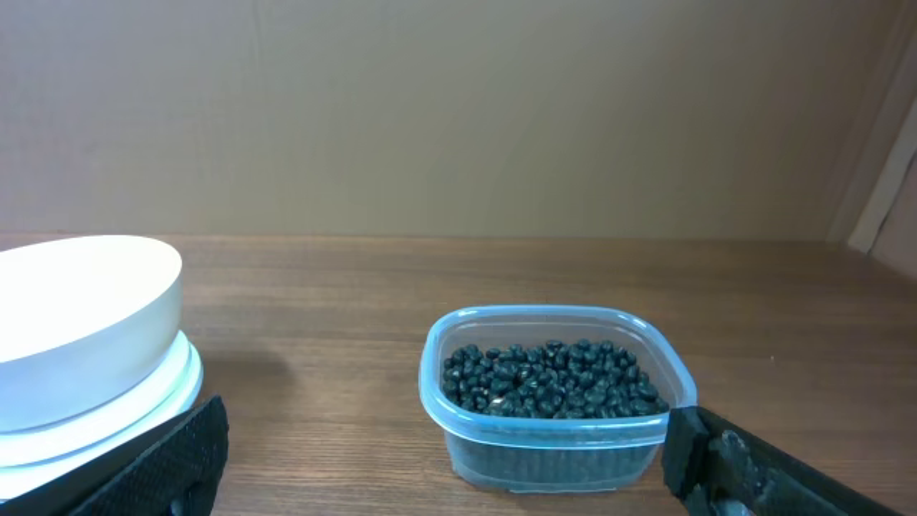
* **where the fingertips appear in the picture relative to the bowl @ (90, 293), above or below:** below
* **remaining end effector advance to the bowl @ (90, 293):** 0.252 m
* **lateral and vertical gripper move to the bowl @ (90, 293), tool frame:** left by 0.295 m, down by 0.109 m
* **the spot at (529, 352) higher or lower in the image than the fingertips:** higher
